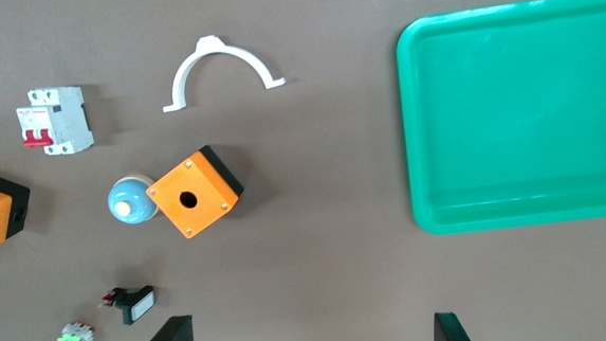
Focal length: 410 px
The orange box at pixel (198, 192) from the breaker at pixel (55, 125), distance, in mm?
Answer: I get 178 mm.
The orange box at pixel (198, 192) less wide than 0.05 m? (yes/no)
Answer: no
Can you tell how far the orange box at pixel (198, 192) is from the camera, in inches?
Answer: I'd say 18.7 in.
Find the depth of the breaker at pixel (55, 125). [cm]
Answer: Approximately 46.3 cm.
